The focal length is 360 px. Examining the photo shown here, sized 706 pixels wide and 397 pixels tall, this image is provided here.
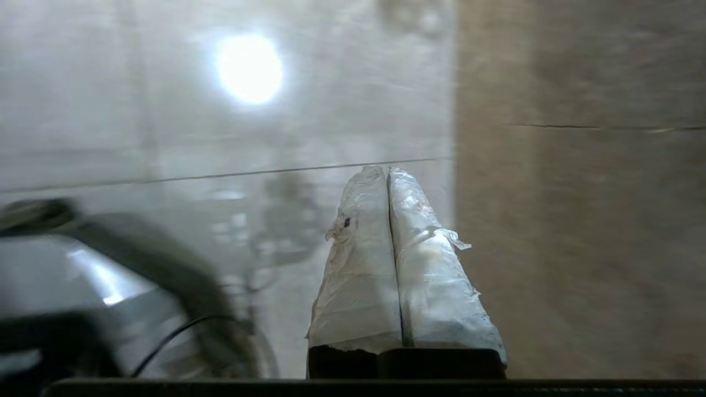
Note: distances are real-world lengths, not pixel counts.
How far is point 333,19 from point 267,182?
297 millimetres

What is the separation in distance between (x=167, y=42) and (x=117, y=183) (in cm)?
23.0

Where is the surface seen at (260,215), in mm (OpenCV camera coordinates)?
(-170, 29, 638)

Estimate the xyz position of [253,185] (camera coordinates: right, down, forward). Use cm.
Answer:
(-17.7, -2.4, 62.0)

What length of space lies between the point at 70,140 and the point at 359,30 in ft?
1.579

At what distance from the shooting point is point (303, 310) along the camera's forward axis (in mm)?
718

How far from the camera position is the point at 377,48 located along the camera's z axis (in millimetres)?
624

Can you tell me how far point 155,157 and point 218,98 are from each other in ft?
0.452

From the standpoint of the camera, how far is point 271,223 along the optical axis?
0.647m

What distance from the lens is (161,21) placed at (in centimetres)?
52.2

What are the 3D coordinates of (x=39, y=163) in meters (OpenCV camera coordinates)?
(-0.465, -0.053, 0.523)

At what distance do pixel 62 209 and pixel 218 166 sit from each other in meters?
0.238

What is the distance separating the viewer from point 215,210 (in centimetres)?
61.3

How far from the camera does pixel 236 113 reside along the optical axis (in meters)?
0.583

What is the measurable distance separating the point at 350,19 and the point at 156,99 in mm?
337

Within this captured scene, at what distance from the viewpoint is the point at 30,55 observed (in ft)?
1.606

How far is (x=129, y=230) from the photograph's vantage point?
58.1 centimetres

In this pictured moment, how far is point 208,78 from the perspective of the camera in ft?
1.831
